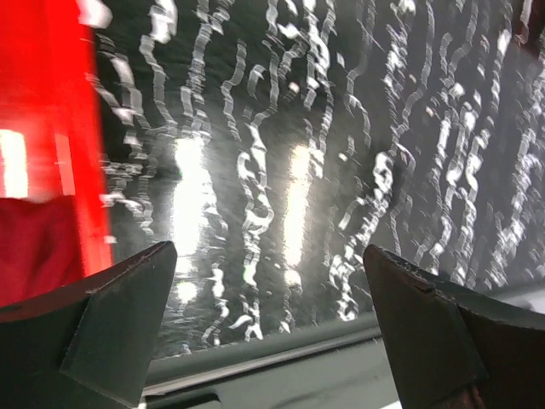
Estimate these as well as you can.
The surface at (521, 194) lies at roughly 20.7 inches from the camera.
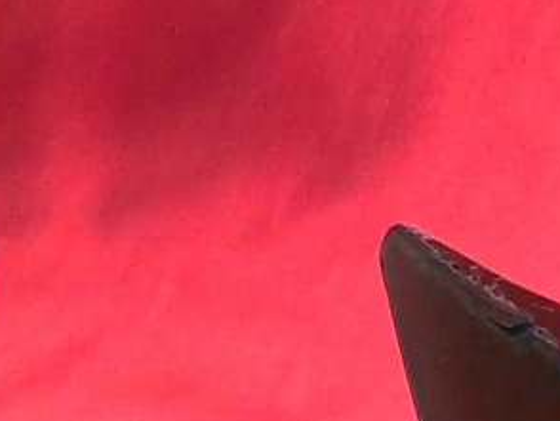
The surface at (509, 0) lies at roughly 5.6 inches from the camera.
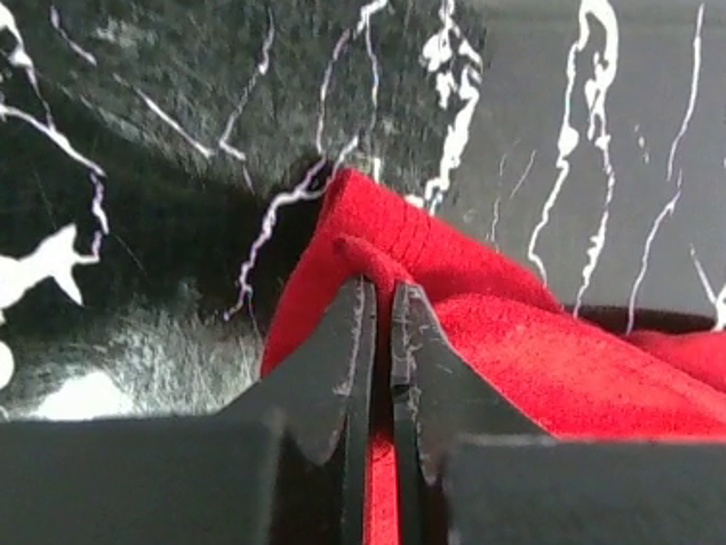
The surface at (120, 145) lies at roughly 5.5 inches from the camera.
